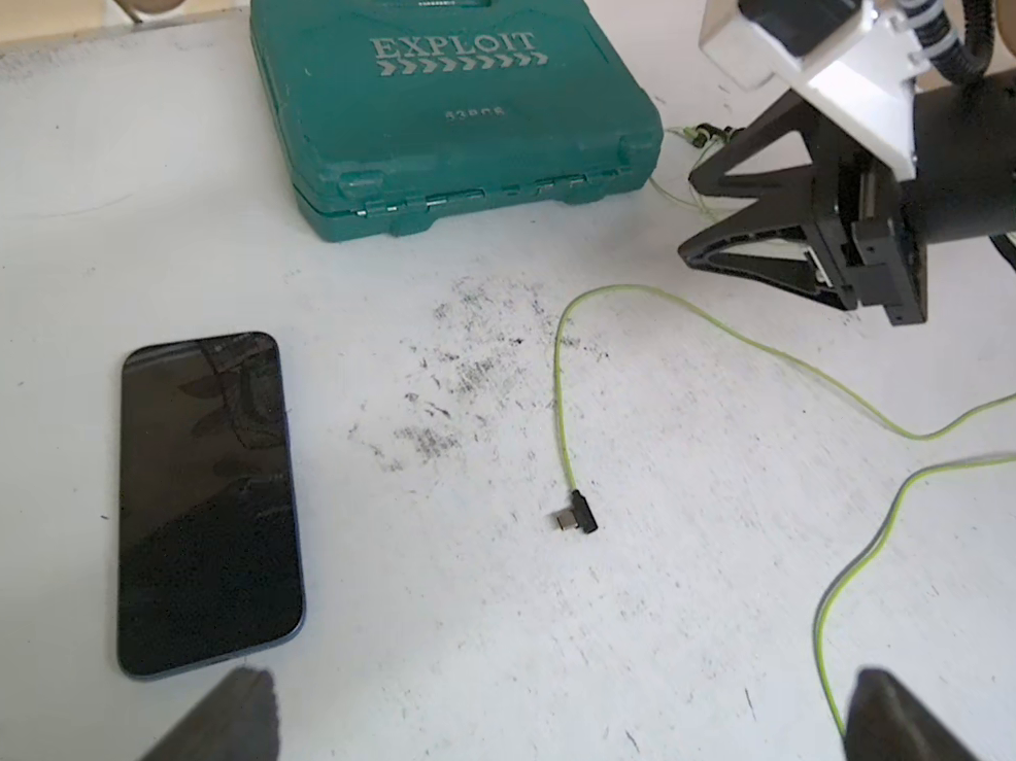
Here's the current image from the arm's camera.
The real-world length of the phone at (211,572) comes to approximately 14.3 centimetres.
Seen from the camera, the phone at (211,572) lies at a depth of 29.6 centimetres.
